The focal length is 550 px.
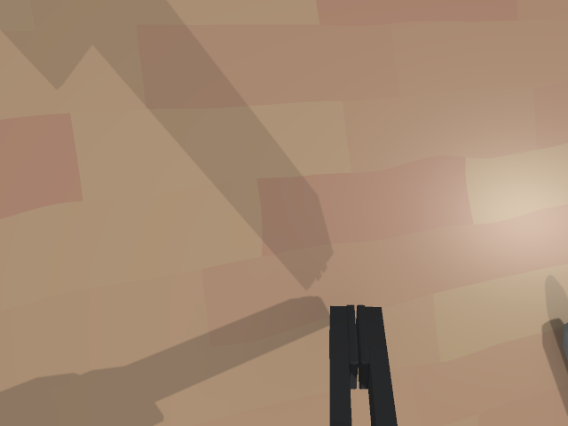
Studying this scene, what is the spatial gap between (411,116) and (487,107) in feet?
0.096

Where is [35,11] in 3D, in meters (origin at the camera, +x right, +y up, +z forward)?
(-0.060, 0.049, 0.136)

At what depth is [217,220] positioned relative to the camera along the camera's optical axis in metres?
0.153

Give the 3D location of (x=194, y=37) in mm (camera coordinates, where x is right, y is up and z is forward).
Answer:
(-24, 47, 148)

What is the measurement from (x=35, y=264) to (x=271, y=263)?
6.1 cm

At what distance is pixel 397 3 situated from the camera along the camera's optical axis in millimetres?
165

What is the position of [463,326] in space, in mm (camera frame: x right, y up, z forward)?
(60, -38, 181)

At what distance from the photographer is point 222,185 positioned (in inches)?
6.01

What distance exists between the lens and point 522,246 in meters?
0.186

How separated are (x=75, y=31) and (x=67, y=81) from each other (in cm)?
1.2

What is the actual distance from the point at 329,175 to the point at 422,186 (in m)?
0.032

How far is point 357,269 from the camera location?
6.57 inches

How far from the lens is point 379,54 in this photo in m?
0.164

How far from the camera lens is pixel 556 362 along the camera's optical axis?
0.194 m

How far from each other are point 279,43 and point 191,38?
2.4 cm

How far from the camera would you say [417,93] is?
0.169 meters

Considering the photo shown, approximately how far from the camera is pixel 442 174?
17.4cm
